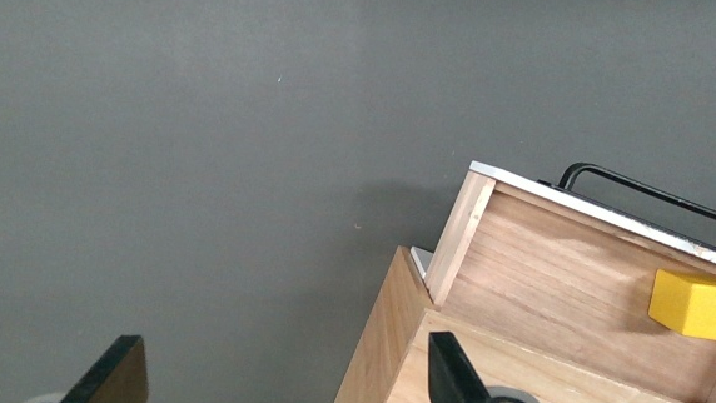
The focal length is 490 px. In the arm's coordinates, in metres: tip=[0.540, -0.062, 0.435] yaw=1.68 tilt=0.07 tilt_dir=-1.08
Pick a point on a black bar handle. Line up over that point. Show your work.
Black bar handle: at (567, 182)
Going straight down, the gripper lands at: (335, 190)
Offset right in the image ~ 0.216 m
Offset up in the image ~ 0.026 m
Image right, in the arm's axes = (cos(yaw), sin(yaw)) = (cos(1.68), sin(1.68)) = (-0.109, 0.994)
Image up, in the arm's axes = (-sin(yaw), cos(yaw)) = (-0.994, -0.109)
Move = offset right * image right + offset up * image up = 0.216 * (-0.109, 0.994) + 0.026 * (-0.994, -0.109) = (-0.049, 0.212) m
New position = tip + move = (0.540, -0.062) + (-0.049, 0.212) = (0.491, 0.150) m
Distance to move = sqrt((-0.049)**2 + 0.212**2) = 0.218 m
Lined up to begin with (within 0.02 m)? 0.218 >= 0.02, so no
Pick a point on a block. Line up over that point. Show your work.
Block: at (684, 298)
Going straight down, the gripper lands at: (335, 190)
Offset right in the image ~ 0.324 m
Offset up in the image ~ -0.083 m
Image right, in the arm's axes = (cos(yaw), sin(yaw)) = (cos(1.68), sin(1.68)) = (-0.109, 0.994)
Image up, in the arm's axes = (-sin(yaw), cos(yaw)) = (-0.994, -0.109)
Move = offset right * image right + offset up * image up = 0.324 * (-0.109, 0.994) + (-0.083) * (-0.994, -0.109) = (0.047, 0.331) m
New position = tip + move = (0.540, -0.062) + (0.047, 0.331) = (0.587, 0.269) m
Distance to move = sqrt(0.047**2 + 0.331**2) = 0.334 m
Lined up to begin with (within 0.02 m)? 0.334 >= 0.02, so no
